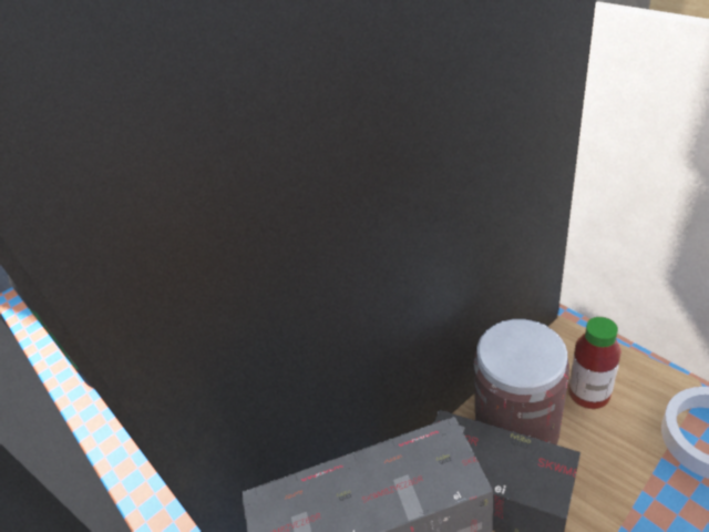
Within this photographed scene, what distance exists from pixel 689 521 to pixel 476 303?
0.280m

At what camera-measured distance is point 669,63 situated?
2.659ft

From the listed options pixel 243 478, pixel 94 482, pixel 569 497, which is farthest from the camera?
pixel 94 482

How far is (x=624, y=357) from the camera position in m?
0.689

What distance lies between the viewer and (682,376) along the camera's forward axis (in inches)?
25.94

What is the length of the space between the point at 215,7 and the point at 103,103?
0.071 metres

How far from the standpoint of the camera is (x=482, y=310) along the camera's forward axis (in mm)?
603

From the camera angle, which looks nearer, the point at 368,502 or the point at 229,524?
the point at 368,502

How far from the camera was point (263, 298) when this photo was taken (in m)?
0.389

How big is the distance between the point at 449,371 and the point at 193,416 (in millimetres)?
304

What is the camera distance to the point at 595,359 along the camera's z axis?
594mm

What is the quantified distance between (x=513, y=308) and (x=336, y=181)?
34.1 centimetres

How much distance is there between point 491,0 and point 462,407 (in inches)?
17.30

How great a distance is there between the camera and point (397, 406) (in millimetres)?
575

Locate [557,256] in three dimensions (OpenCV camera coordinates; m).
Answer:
(0.232, -0.011, 0.664)

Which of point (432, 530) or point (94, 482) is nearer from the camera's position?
point (432, 530)

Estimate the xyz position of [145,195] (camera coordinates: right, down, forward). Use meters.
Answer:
(-0.108, -0.036, 0.301)

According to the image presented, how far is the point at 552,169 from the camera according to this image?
56.6 cm

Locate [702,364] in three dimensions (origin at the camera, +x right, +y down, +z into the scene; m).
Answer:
(0.630, 0.177, 1.053)

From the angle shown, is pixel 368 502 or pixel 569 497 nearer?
pixel 368 502

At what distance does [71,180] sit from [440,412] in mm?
423

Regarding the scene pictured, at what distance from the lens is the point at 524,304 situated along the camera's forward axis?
0.663 metres

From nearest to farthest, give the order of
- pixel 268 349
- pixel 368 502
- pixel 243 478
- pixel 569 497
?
pixel 368 502 → pixel 268 349 → pixel 243 478 → pixel 569 497
